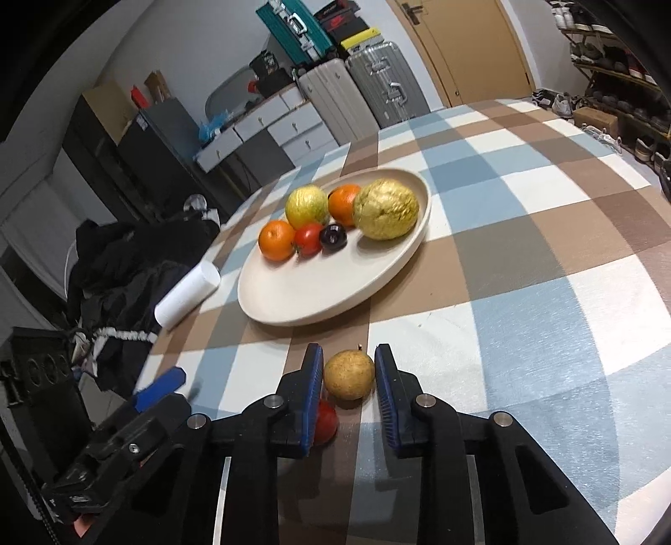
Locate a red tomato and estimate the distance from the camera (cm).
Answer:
(325, 421), 12.7 cm

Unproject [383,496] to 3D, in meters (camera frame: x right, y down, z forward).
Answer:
(0.019, 0.108, 0.102)

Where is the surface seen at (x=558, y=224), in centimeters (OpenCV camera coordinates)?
(16.9, -5.3, 14.8)

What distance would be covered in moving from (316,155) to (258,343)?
196.2 cm

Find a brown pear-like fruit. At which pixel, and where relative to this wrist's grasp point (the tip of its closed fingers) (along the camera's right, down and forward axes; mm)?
(348, 374), offset (0, 7, 1)

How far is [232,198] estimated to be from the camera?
224.1cm

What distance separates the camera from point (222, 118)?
69.64 inches

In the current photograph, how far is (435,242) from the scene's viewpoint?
0.206 metres

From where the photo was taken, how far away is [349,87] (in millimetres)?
1387

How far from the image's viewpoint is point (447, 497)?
42 millimetres

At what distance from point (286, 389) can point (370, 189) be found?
0.546 ft

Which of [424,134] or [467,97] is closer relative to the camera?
[424,134]

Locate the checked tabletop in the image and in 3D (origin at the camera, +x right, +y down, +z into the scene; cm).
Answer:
[524,260], at (12.6, -2.1, 15.0)

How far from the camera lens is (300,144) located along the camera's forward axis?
1.757 meters

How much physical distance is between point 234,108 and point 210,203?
3.156 feet

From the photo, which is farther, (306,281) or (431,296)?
(306,281)

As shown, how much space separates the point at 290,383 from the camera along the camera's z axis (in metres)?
0.093

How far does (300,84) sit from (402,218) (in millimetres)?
1869

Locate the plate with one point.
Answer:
(294,310)

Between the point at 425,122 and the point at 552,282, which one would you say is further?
the point at 425,122

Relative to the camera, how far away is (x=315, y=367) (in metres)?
0.102
